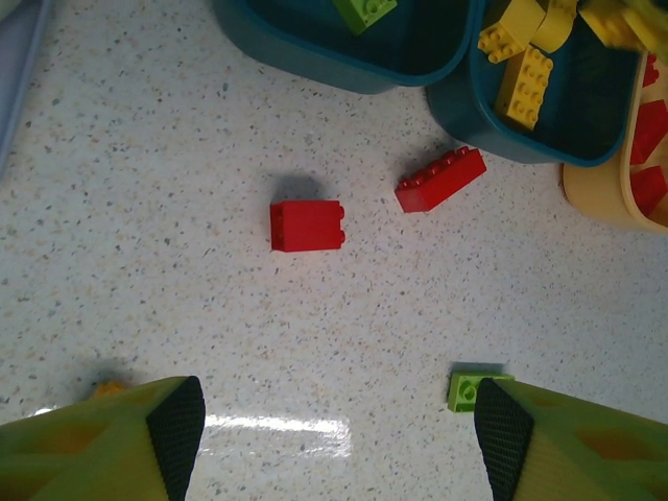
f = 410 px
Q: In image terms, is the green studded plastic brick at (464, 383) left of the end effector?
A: No.
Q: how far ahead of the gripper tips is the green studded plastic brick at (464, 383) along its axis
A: 7.4 inches.
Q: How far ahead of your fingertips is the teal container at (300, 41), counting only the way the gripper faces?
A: 6.6 inches.
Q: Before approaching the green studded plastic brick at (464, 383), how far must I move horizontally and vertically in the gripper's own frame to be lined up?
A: Right 4.2 inches and down 7.2 inches.
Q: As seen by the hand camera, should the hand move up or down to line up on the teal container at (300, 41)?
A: Up.
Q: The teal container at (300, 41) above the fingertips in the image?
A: Yes.
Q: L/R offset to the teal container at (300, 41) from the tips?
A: Left 0.9 inches.
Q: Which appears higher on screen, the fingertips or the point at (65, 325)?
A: The point at (65, 325).
